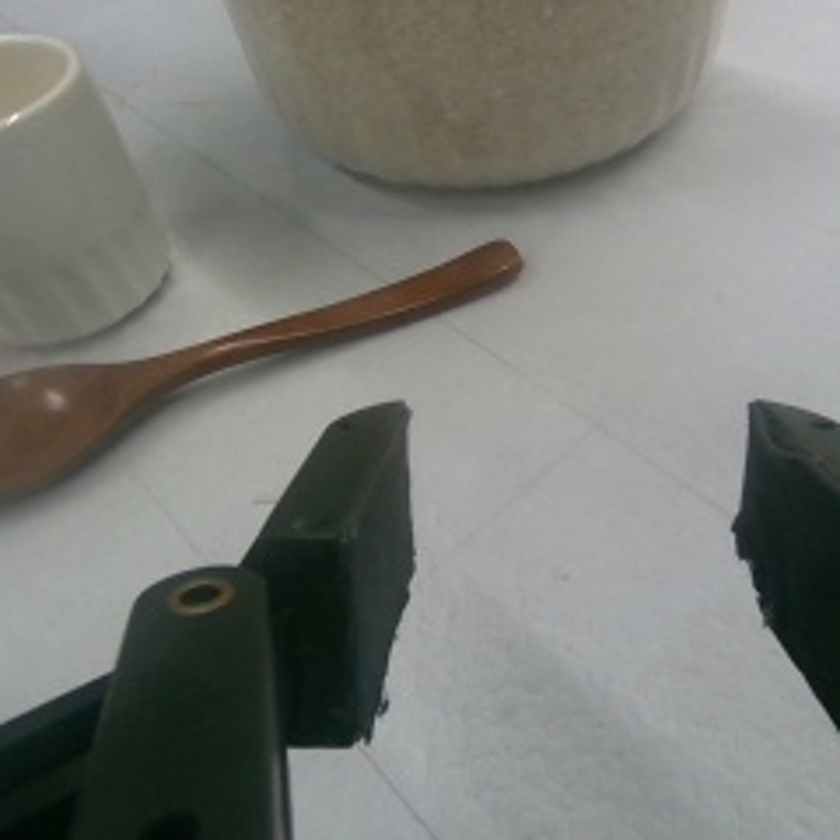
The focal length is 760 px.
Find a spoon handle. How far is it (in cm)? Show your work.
Position in the image: (481, 271)
Opposite edges: (156, 382), (520, 257)
Apparent span = sqrt((520 - 156)^2 + (382 - 257)^2) = 385 px
Actual span: about 11.0 cm
Distance from the camera = focal length * actual span / apparent span = 760 * 11.0 / 385 = 21.7 cm
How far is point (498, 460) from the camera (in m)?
0.192
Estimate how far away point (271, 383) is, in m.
0.214
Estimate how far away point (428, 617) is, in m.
0.167
